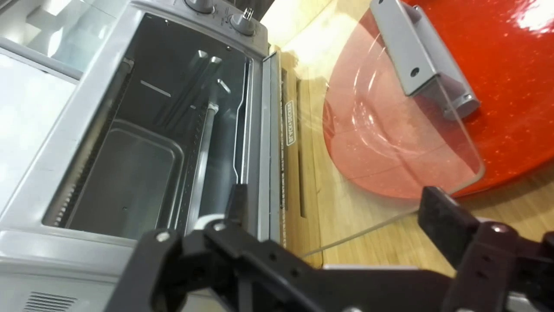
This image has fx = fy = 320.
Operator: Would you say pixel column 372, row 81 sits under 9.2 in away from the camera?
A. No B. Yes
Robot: A.
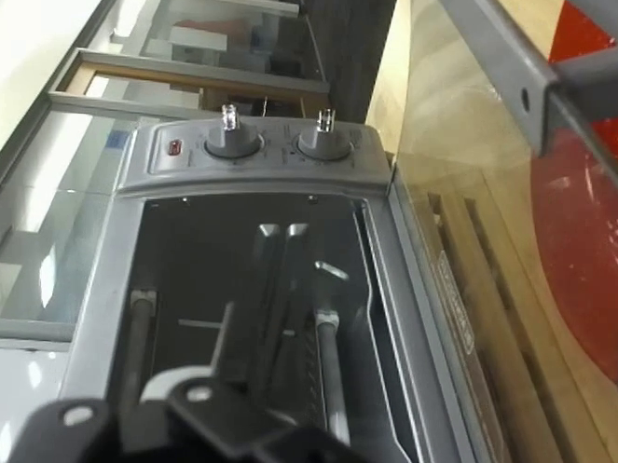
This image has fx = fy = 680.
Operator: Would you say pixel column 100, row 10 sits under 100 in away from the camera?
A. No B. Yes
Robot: A.
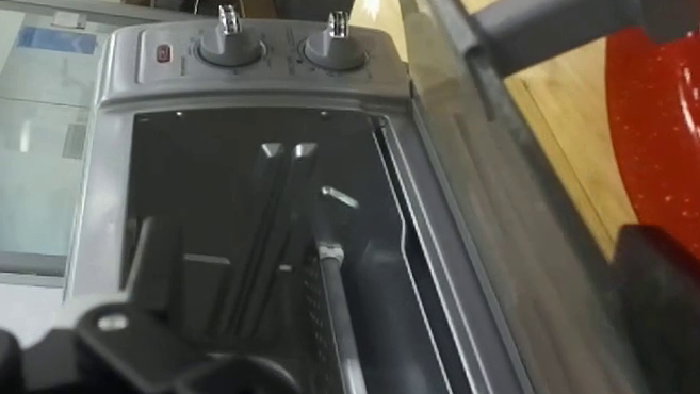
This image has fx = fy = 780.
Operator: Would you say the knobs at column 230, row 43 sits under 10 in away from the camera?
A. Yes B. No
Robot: B.
